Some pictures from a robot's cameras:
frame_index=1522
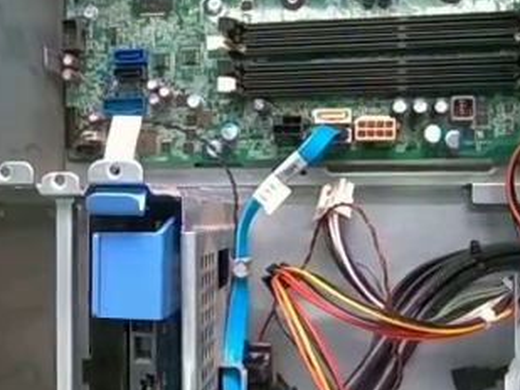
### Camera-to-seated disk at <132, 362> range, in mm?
That's 200mm.

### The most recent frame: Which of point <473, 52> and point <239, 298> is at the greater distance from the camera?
Looks like point <473, 52>.

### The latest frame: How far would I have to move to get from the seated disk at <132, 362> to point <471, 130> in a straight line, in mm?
I get 202mm.

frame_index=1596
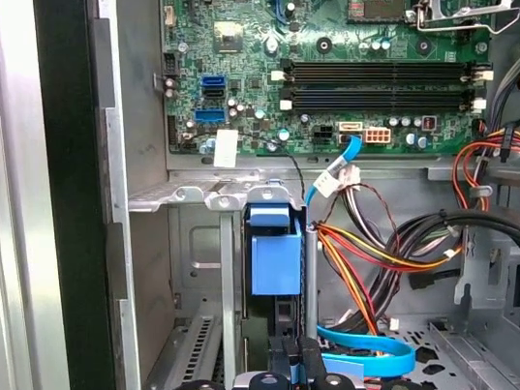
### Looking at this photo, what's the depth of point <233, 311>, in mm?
I'd say 170mm.

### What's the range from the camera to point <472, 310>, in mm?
The depth is 310mm.

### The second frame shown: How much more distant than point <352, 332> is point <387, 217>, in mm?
Around 50mm deeper.

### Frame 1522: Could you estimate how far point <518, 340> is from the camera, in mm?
I'd estimate 276mm.

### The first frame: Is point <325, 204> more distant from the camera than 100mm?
Yes

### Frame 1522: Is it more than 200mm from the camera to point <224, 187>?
Yes

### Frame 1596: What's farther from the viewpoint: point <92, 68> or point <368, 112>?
Point <368, 112> sits farther back.

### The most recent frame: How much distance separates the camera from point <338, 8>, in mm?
About 284mm.

